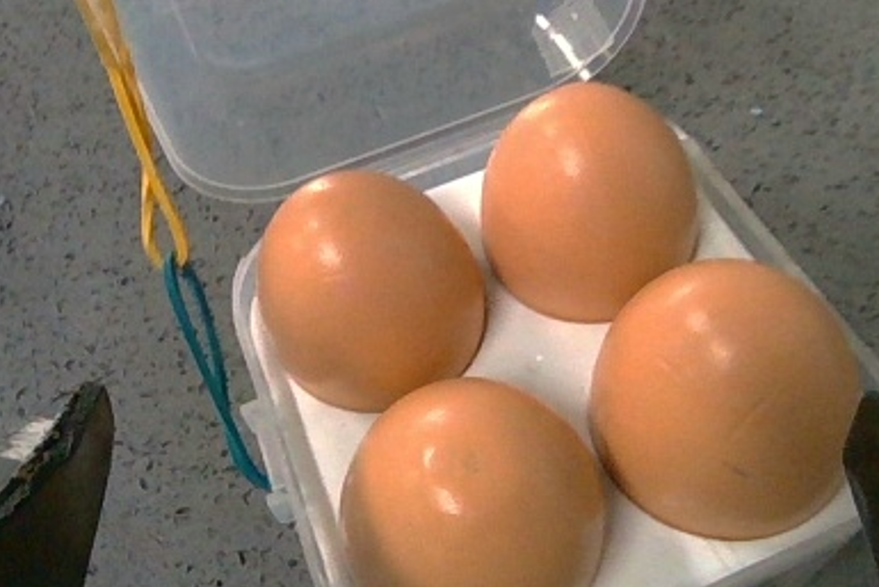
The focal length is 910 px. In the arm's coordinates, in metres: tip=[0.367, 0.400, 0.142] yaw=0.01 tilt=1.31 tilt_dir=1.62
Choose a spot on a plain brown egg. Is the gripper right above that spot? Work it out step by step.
Plain brown egg: at (471, 512)
Spot straight below the gripper: (486, 571)
Error right in the picture ~ -0.001 m
Error up in the picture ~ 0.007 m
Picture right, in the arm's axes = (cos(yaw), sin(yaw)) = (cos(0.01), sin(0.01)) = (1.000, 0.010)
Picture up, in the arm's axes = (-sin(yaw), cos(yaw)) = (-0.010, 1.000)
Move = error right * picture right + error up * picture up = -0.001 * (1.000, 0.010) + 0.007 * (-0.010, 1.000) = (-0.001, 0.007) m
New position = tip + move = (0.367, 0.400) + (-0.001, 0.007) = (0.366, 0.407) m
Length of the move = sqrt((-0.001)**2 + 0.007**2) = 0.007 m
Lined up (within 0.02 m)? 0.007 < 0.02, so yes
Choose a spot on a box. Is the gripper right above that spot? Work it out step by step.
Box: at (734, 581)
Spot straight below the gripper: (486, 571)
Error right in the picture ~ 0.038 m
Error up in the picture ~ 0.005 m
Picture right, in the arm's axes = (cos(yaw), sin(yaw)) = (cos(0.01), sin(0.01)) = (1.000, 0.010)
Picture up, in the arm's axes = (-sin(yaw), cos(yaw)) = (-0.010, 1.000)
Move = error right * picture right + error up * picture up = 0.038 * (1.000, 0.010) + 0.005 * (-0.010, 1.000) = (0.038, 0.005) m
New position = tip + move = (0.367, 0.400) + (0.038, 0.005) = (0.405, 0.405) m
Length of the move = sqrt(0.038**2 + 0.005**2) = 0.038 m
Lined up (within 0.02 m)? 0.038 >= 0.02, so no
